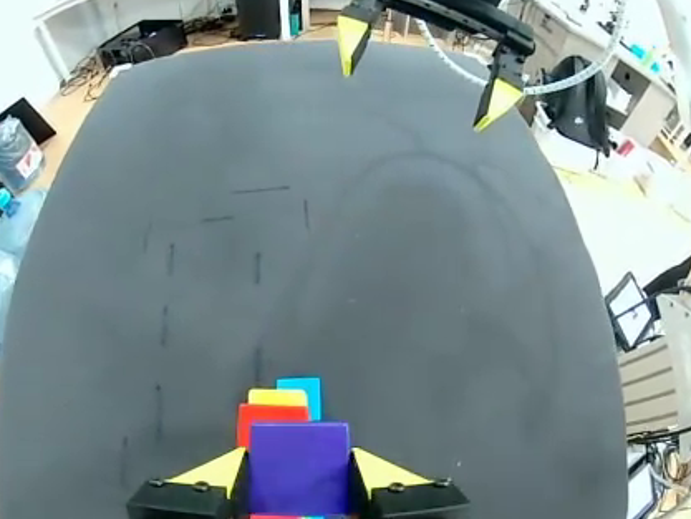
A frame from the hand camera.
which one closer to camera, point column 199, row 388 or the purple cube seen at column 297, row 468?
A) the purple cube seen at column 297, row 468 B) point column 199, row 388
A) the purple cube seen at column 297, row 468
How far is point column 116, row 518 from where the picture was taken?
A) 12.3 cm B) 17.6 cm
B) 17.6 cm
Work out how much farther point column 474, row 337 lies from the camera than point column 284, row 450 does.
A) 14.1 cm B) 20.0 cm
B) 20.0 cm
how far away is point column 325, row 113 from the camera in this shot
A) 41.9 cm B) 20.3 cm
A) 41.9 cm
